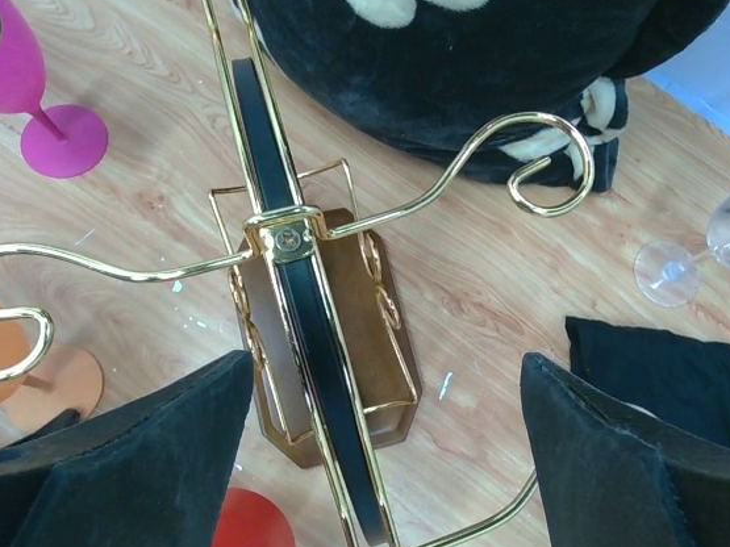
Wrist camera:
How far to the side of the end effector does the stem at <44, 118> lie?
30.2 centimetres left to line up with the stem at <44, 118>.

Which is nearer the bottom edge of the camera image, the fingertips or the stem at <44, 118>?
The fingertips are nearer the bottom of the camera image than the stem at <44, 118>.

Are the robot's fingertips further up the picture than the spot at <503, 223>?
No.

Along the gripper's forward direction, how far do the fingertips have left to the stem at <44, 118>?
Something like 31.4 centimetres.

